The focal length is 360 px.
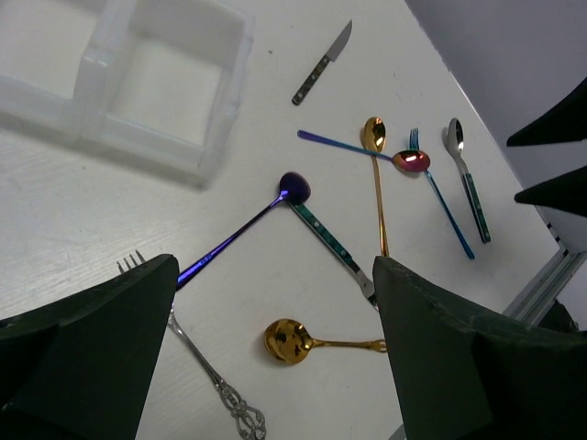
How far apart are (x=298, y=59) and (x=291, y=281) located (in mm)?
324

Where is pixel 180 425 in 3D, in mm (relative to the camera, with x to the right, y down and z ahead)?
(-89, 169, 298)

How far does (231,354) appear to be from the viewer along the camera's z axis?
0.34m

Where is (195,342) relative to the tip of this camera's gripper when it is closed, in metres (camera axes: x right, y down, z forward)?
(-0.077, 0.091, 0.176)

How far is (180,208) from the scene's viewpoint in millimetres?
361

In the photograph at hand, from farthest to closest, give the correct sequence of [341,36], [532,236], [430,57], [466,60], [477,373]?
1. [466,60]
2. [430,57]
3. [532,236]
4. [341,36]
5. [477,373]

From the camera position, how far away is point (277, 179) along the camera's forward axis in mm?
426

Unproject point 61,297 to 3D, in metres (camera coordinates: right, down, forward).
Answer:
(-0.184, 0.060, 0.292)

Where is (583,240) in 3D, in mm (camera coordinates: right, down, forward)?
(570, 33, 683)

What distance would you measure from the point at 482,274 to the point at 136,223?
483 millimetres

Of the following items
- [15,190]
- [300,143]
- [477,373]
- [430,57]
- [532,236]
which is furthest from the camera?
[430,57]

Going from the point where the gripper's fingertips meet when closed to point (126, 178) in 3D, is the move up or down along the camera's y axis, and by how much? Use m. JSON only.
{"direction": "up", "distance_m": 0.061}

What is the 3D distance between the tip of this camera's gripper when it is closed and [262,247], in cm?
24.0

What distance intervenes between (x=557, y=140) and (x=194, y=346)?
0.45 meters

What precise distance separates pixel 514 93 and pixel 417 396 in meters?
0.77

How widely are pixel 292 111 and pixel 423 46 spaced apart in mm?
381

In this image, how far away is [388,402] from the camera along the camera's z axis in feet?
1.29

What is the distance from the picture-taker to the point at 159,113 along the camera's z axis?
384 mm

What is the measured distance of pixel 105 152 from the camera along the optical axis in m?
0.35

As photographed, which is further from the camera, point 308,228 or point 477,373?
point 308,228

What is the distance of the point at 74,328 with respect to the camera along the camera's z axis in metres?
0.08

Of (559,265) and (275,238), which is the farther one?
(559,265)

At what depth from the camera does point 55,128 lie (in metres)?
0.31

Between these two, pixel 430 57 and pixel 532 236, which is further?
pixel 430 57

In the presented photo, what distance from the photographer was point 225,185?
0.39 meters

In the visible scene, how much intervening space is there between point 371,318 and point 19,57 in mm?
450

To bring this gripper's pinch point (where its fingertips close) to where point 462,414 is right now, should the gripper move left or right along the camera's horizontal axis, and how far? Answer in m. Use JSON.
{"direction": "right", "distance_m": 0.042}
